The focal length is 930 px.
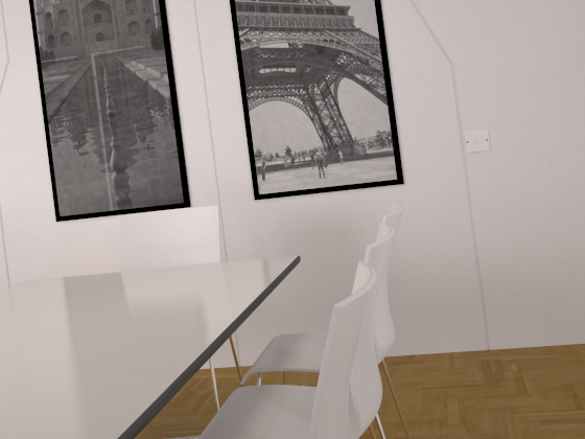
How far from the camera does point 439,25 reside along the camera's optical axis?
185 inches

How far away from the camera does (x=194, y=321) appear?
2644 mm

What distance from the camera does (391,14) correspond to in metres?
4.72

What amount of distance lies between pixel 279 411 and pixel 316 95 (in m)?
2.52

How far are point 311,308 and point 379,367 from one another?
0.48 m

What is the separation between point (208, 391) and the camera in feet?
15.2

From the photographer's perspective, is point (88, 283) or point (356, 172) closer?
point (88, 283)

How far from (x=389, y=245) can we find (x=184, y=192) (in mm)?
2705

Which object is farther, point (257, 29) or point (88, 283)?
point (257, 29)

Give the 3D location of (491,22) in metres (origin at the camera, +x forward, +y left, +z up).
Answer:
(4.65, -1.00, 0.99)

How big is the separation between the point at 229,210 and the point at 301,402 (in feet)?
7.91

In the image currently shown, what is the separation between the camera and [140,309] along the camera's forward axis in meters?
2.93

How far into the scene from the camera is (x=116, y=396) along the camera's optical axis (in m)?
1.94

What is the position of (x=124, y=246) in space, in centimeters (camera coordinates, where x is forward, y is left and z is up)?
(415, 75, -12)

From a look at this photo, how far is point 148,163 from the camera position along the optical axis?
5.00 metres

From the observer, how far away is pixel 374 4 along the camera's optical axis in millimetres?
4707

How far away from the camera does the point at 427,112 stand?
187 inches

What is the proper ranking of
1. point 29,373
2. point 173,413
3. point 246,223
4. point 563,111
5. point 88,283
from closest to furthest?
point 29,373 → point 88,283 → point 173,413 → point 563,111 → point 246,223

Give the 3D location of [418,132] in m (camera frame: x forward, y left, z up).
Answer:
(4.77, -0.64, 0.45)

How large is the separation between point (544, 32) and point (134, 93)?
7.05 ft

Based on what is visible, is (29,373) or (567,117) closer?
(29,373)

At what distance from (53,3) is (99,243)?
136 centimetres

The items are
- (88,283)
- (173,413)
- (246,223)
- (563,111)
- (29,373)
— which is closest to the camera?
(29,373)
